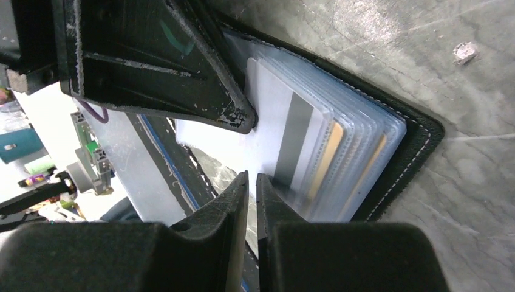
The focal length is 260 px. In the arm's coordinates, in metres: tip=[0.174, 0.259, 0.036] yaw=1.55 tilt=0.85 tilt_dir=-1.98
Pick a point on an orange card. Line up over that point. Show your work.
Orange card: pixel (330, 155)
Going straight down, the gripper lands at: (283, 159)
Offset right in the image ≈ 0.042 m
Offset up in the image ≈ 0.034 m
Image right, in the arm's axes = (cos(yaw), sin(yaw)) = (cos(1.55), sin(1.55)) = (0.021, 1.000)
Image up, in the arm's axes = (-sin(yaw), cos(yaw)) = (-1.000, 0.021)
Move = offset right × image right + offset up × image up = 0.042 × (0.021, 1.000) + 0.034 × (-1.000, 0.021) = (-0.033, 0.043) m
Target = tip + move = (0.174, 0.259) + (-0.033, 0.043) = (0.141, 0.302) m
Length of the move = √((-0.033)² + 0.043²) = 0.054 m
Already lined up (within 0.02 m)? 0.054 ≥ 0.02, so no
